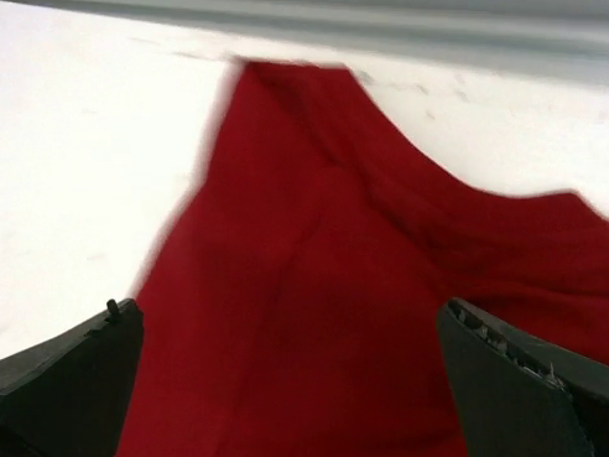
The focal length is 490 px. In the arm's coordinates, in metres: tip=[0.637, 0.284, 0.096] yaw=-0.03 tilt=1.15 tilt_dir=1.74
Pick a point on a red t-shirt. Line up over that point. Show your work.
Red t-shirt: pixel (364, 367)
Where the gripper would land: (369, 328)
Error right in the image ≈ -0.003 m
Error up in the image ≈ -0.018 m
Image right, in the arm's axes = (cos(yaw), sin(yaw)) = (cos(-0.03), sin(-0.03)) = (1.000, -0.030)
Image up, in the arm's axes = (-sin(yaw), cos(yaw)) = (0.030, 1.000)
Move = error right × image right + error up × image up = -0.003 × (1.000, -0.030) + (-0.018) × (0.030, 1.000) = (-0.004, -0.018) m
New position = tip + move = (0.637, 0.284) + (-0.004, -0.018) = (0.633, 0.266) m
Length of the move = √((-0.004)² + (-0.018)²) = 0.018 m
Lined up to begin with (within 0.02 m)? 0.018 < 0.02, so yes
